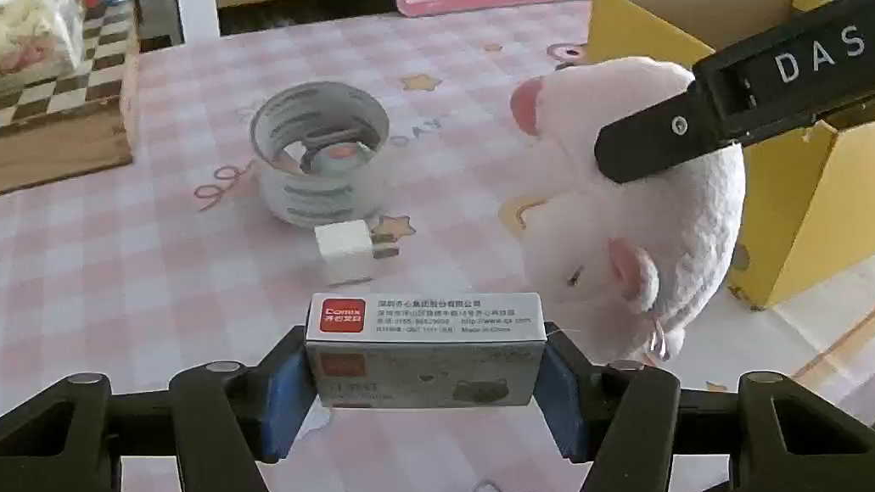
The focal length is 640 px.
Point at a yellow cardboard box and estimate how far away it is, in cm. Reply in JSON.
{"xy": [841, 186], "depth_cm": 28.5}
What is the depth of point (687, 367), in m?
0.296
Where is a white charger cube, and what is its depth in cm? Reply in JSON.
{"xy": [346, 251], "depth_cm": 33.4}
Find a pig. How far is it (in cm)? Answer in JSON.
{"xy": [637, 194], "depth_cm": 18.1}
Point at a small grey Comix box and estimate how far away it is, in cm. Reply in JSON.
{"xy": [425, 351], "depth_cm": 12.5}
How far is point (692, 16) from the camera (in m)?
0.462
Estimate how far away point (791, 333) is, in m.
0.310
